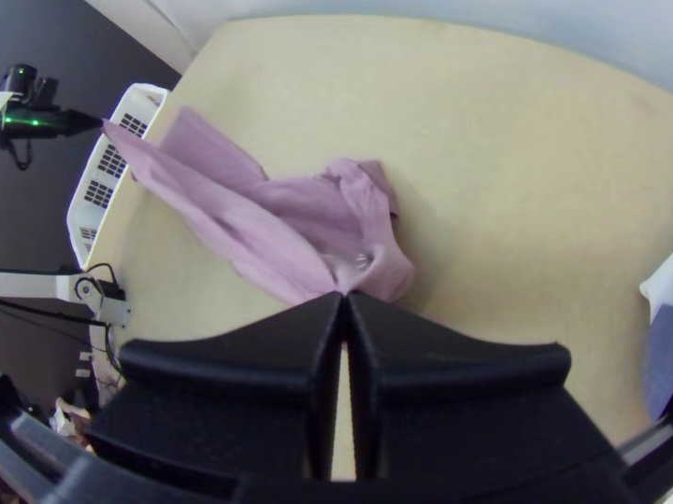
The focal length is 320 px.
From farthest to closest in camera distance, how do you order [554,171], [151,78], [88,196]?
1. [151,78]
2. [88,196]
3. [554,171]

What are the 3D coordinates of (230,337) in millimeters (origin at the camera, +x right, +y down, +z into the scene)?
(-20, 16, 57)

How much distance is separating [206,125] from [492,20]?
0.52m

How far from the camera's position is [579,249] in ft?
0.77

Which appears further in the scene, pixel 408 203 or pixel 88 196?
pixel 88 196

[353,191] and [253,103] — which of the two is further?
[253,103]

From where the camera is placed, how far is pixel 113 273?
0.55 m

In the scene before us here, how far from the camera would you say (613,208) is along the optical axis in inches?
8.73

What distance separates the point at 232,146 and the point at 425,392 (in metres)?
0.50

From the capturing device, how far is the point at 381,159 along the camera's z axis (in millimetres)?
348

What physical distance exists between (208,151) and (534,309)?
1.692 feet

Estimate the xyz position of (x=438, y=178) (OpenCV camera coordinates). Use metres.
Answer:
(0.106, -0.074, 0.314)

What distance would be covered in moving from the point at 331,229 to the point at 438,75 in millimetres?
242

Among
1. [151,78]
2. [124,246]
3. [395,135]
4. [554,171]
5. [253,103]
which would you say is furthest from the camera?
[151,78]

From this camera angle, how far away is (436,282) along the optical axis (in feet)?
0.96

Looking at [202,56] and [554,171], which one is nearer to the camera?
[554,171]

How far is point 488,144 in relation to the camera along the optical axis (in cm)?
29.5

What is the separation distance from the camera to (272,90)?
46.5 centimetres

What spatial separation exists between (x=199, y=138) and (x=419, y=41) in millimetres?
408

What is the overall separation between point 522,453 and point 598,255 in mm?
293

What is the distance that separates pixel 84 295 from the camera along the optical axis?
0.43 m

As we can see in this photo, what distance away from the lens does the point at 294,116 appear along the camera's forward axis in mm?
426

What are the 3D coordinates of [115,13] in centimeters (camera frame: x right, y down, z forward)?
(-101.1, -100.9, 86.1)
